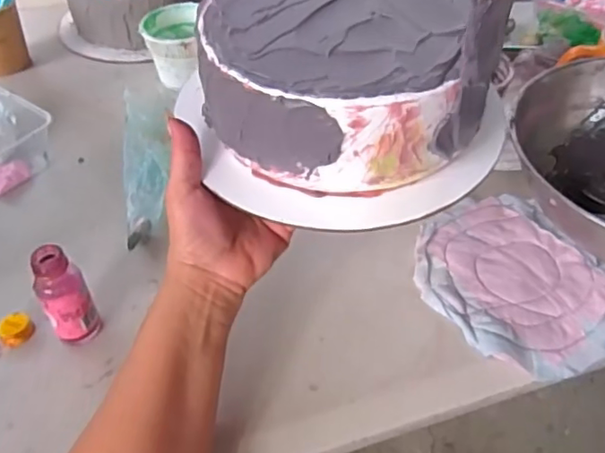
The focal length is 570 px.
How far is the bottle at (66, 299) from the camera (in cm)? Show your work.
Endpoints: (39, 246), (85, 339)
True span ≈ 7.5 cm
Span in the image = √((85 - 39)² + (339 - 246)²) = 104 px
Depth = focal length · true span / span in the image = 570 · 7.5 / 104 = 41.1 cm
